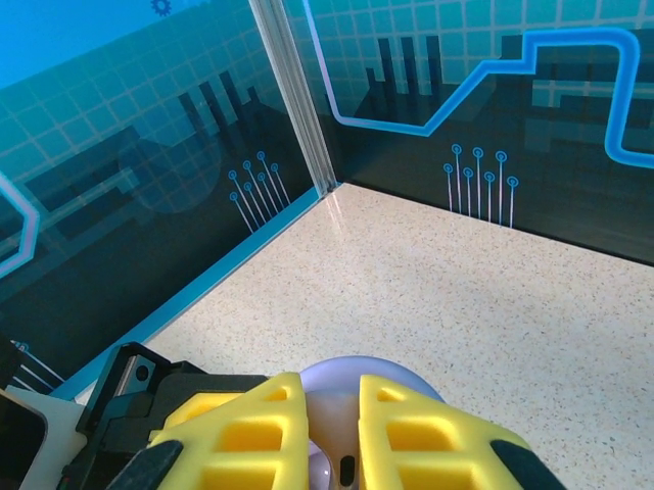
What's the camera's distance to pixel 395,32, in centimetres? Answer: 58.6 cm
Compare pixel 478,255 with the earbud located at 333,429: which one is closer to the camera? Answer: The earbud located at 333,429
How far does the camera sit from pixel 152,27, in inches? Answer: 24.0 in
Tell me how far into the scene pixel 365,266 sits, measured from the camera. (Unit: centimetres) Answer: 67.2 cm
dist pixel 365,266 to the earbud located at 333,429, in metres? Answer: 0.589 m
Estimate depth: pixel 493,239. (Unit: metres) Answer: 0.640 m
